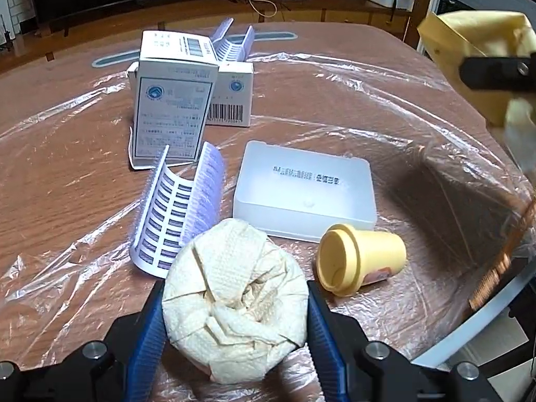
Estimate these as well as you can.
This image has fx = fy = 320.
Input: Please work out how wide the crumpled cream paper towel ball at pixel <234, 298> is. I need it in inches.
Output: 2.0 in.
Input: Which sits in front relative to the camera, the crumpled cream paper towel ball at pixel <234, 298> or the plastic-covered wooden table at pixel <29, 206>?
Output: The crumpled cream paper towel ball.
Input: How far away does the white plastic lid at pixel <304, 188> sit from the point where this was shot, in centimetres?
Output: 16.9 cm.
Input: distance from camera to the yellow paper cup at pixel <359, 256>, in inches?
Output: 5.3 in.
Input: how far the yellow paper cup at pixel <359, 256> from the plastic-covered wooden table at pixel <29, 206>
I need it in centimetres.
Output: 20.3 cm.
